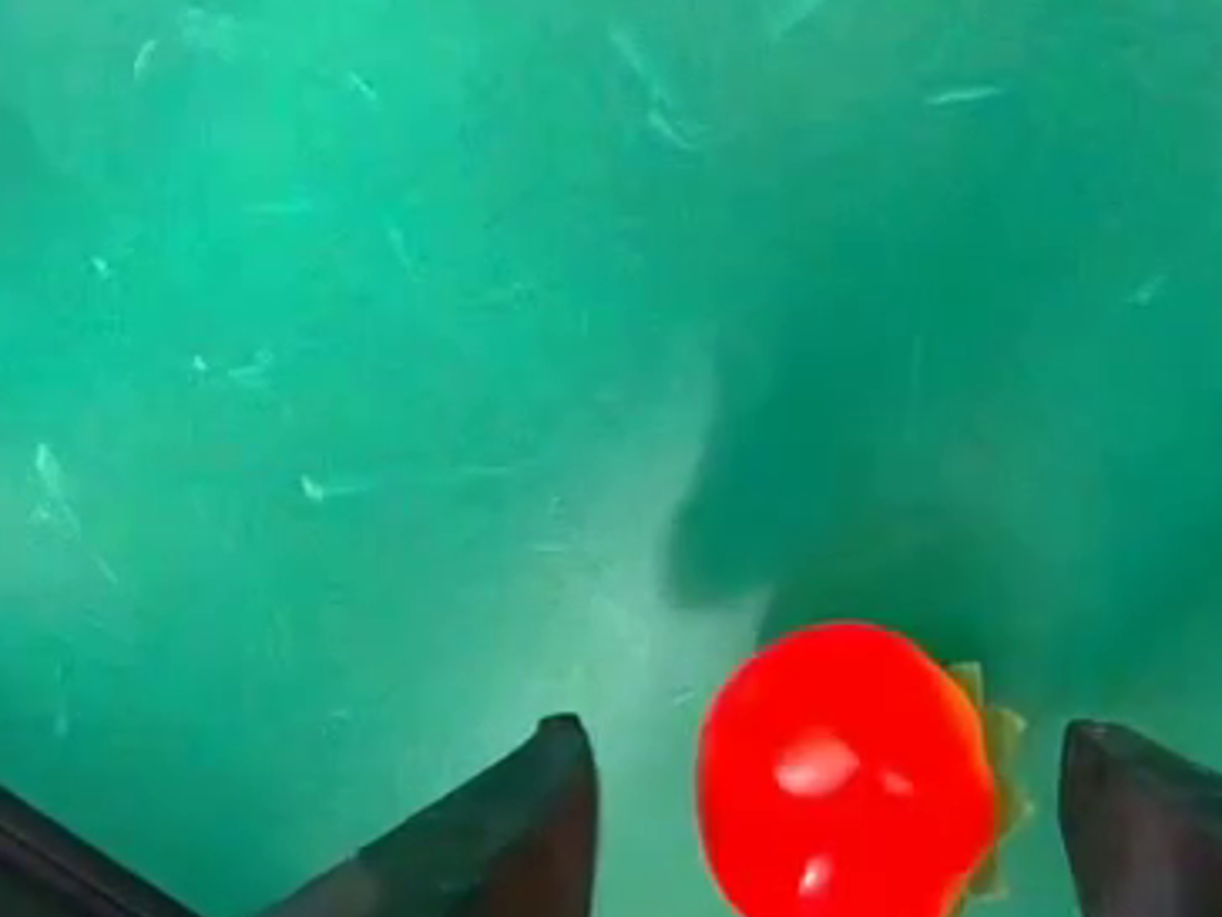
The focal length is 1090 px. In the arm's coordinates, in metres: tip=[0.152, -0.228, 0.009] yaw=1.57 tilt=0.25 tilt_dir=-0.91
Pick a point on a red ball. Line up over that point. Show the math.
Red ball: at (834, 784)
Going straight down, the gripper lands at: (835, 764)
Error right in the picture ~ 0.001 m
Error up in the picture ~ 0.008 m
Picture right, in the arm's axes = (cos(yaw), sin(yaw)) = (cos(1.57), sin(1.57)) = (0.001, 1.000)
Picture up, in the arm's axes = (-sin(yaw), cos(yaw)) = (-1.000, 0.001)
Move = error right * picture right + error up * picture up = 0.001 * (0.001, 1.000) + 0.008 * (-1.000, 0.001) = (-0.008, 0.001) m
Target = tip + move = (0.152, -0.228) + (-0.008, 0.001) = (0.144, -0.227) m
Distance to move = sqrt((-0.008)**2 + 0.001**2) = 0.008 m
Lined up already (within 0.02 m)? 0.008 < 0.02, so yes
